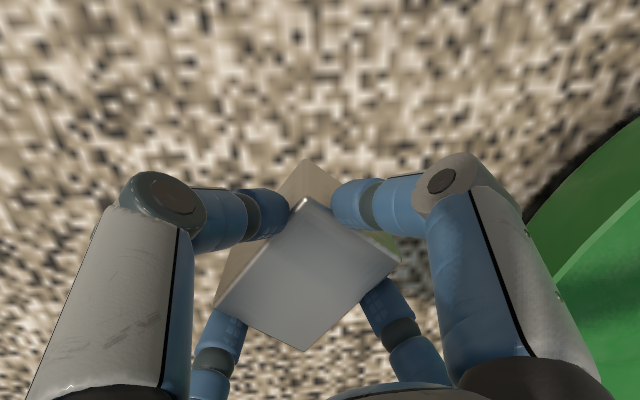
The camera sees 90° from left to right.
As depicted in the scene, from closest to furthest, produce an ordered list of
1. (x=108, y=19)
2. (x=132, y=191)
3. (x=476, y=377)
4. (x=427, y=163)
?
(x=476, y=377) < (x=132, y=191) < (x=108, y=19) < (x=427, y=163)

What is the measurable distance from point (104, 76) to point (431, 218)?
0.272 meters

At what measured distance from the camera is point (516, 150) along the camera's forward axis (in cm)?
29.5

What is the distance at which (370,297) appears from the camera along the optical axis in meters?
0.159

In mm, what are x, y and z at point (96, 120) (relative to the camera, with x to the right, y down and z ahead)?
(-180, -64, 260)

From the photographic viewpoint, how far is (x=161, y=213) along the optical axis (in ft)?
0.252

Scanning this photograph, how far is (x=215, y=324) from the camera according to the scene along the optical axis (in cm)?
15.9

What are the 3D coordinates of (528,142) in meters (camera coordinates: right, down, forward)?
(0.189, -0.052, 0.292)

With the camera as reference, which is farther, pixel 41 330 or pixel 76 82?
pixel 41 330

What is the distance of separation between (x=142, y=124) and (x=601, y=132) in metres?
0.401

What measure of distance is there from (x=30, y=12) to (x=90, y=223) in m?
0.171

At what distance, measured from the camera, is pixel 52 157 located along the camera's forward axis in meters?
0.271

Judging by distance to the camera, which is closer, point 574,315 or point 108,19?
point 108,19

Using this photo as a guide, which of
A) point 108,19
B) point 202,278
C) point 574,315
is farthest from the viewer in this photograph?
point 574,315

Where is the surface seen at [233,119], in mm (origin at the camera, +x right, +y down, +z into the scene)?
(-71, -66, 267)

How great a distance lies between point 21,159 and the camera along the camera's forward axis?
10.64 inches

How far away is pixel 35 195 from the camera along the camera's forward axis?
28.5 cm

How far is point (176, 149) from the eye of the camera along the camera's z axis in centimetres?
27.5

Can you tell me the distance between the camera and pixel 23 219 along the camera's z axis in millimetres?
295

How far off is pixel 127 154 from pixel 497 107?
1.042 feet

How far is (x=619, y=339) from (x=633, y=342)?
23 millimetres

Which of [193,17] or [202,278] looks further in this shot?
[202,278]

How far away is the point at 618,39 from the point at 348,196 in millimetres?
290
